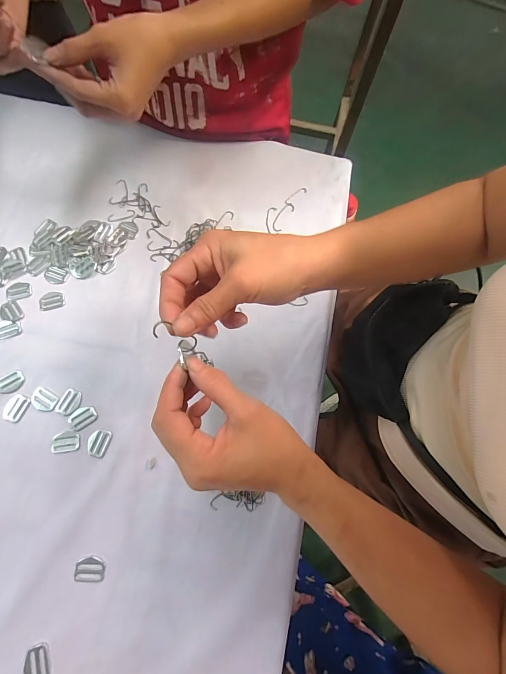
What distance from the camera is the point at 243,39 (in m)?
0.35

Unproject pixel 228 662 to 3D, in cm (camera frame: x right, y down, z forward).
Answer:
(-2.5, 33.3, 31.9)

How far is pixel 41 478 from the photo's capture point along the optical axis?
368mm

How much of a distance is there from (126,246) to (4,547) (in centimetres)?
39.4

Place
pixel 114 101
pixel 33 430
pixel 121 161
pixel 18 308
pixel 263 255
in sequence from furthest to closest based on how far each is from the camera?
pixel 121 161 > pixel 18 308 > pixel 33 430 > pixel 114 101 > pixel 263 255

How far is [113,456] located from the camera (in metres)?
0.38

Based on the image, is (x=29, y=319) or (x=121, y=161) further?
(x=121, y=161)

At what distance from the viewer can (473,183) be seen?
28.9 centimetres

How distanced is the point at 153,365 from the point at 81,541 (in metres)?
0.21

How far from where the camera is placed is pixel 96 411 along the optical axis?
39.2 cm

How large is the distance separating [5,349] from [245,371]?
315mm

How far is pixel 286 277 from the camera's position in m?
0.21

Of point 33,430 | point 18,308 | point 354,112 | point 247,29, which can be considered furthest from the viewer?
point 354,112

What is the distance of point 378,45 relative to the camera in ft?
2.30

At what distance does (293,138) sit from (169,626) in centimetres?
131.4

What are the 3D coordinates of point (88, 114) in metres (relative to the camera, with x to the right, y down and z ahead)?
(-0.164, -0.223, 0.311)

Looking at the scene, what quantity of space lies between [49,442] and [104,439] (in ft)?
0.22

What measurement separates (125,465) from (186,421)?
23.1 centimetres

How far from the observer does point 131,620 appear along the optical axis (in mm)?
328

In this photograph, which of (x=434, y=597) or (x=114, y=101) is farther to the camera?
(x=114, y=101)

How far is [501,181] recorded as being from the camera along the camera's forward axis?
27.9 cm

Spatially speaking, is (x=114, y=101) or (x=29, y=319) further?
(x=29, y=319)

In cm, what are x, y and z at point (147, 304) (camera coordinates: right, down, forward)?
(-14.8, -4.5, 43.5)
